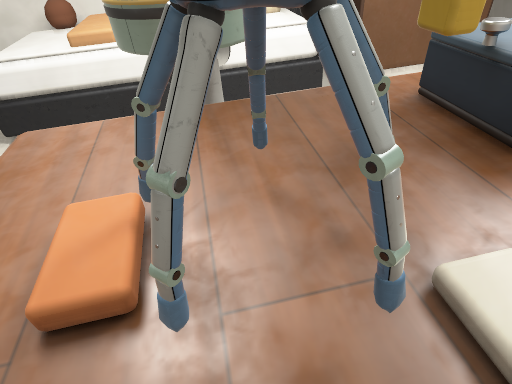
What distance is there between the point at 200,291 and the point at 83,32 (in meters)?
2.512

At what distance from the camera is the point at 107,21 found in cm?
239.4

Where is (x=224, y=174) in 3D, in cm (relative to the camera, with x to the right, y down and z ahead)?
(-3.6, -2.0, 36.3)

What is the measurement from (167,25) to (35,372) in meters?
0.226

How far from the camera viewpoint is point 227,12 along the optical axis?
1.739 ft

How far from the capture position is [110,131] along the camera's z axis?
0.473 metres

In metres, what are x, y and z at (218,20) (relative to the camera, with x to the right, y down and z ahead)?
(-0.015, -0.069, 0.128)

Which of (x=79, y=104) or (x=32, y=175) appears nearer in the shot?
(x=32, y=175)

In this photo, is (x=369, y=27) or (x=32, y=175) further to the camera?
(x=369, y=27)

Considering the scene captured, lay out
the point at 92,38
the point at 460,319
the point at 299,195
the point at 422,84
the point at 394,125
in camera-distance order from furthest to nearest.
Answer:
the point at 92,38 > the point at 422,84 > the point at 394,125 > the point at 299,195 > the point at 460,319

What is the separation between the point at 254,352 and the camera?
204 millimetres

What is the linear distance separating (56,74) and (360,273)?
2.563 m

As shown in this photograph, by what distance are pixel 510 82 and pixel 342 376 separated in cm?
35.6

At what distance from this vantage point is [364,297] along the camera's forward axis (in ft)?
0.751

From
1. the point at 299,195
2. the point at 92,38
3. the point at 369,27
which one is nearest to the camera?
the point at 299,195

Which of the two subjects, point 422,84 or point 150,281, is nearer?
point 150,281

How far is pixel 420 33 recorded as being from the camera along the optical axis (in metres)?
2.910

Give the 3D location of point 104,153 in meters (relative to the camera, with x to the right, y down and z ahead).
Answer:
(-0.200, -0.051, 0.422)

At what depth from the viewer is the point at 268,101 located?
0.518 meters

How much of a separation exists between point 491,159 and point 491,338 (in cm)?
23.8

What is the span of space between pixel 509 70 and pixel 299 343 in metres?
0.363

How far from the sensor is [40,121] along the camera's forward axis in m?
2.311

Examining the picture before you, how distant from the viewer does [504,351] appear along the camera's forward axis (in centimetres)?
17.6
